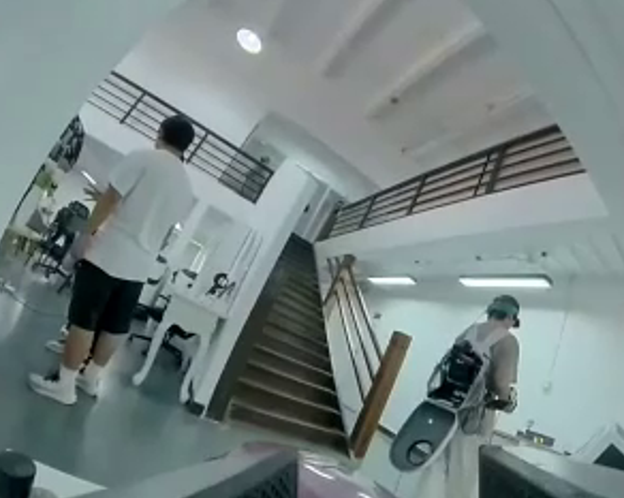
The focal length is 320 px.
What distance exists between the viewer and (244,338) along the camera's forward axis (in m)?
2.414

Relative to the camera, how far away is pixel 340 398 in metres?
3.195

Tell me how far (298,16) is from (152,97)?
123.73 inches

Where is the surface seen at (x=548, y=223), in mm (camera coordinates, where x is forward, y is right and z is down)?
(2080, 1804, -256)

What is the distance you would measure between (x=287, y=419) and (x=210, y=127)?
594.5 centimetres

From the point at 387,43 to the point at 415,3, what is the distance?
1060 mm

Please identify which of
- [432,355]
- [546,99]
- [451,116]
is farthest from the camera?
[451,116]

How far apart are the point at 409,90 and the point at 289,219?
16.800 feet

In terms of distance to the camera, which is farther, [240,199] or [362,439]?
[240,199]

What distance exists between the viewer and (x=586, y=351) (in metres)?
2.234

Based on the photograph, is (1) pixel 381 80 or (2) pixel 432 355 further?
(1) pixel 381 80

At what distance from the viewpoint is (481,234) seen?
2756 millimetres

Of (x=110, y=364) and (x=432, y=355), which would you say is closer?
(x=110, y=364)

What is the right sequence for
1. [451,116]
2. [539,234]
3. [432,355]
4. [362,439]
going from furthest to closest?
1. [451,116]
2. [432,355]
3. [362,439]
4. [539,234]

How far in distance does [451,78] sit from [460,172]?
2.835m

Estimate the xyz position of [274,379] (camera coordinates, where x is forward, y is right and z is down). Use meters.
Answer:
(3.002, -0.397, 1.247)

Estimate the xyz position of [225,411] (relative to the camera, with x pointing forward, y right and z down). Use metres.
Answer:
(2.296, -0.703, 1.207)

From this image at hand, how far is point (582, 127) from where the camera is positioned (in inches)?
51.36

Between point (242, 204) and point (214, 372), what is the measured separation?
4.629 metres

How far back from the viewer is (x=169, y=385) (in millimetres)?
2604

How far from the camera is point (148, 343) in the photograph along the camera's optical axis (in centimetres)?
349.9

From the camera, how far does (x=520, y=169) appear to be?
2867 mm

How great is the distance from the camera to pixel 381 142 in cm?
769.2
